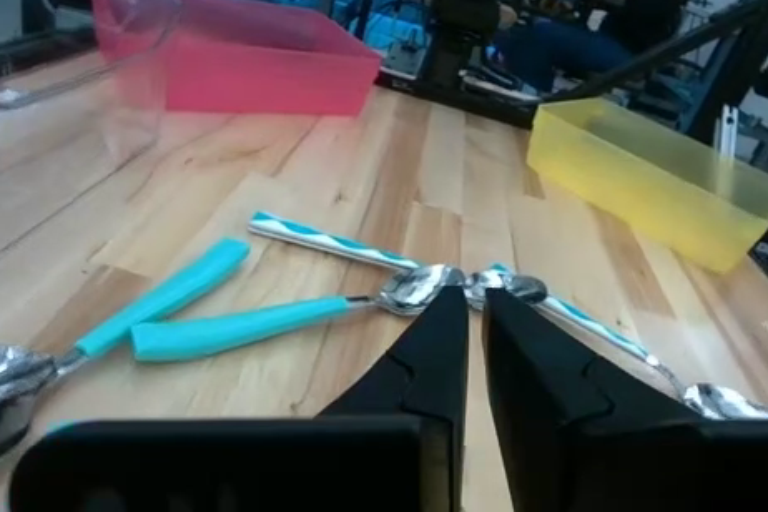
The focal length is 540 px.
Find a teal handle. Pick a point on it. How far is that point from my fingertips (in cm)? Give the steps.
Where the fingertips would meet: pixel (474, 312), depth ≈ 11.0 cm
Teal handle: pixel (213, 268), depth ≈ 29.4 cm
Ahead = object depth - fingertip depth = 29.4 - 11.0 = 18.4 cm
Right of the fingertips ≈ -12.6 cm
Down from the fingertips ≈ 0.9 cm
Distance = sqrt(ahead^2 + right^2 + down^2) = sqrt(18.4^2 + (-12.6)^2 + 0.9^2) = 22.3 cm
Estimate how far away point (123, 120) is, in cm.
37.9
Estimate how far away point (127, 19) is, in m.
0.435
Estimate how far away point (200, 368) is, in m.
0.253
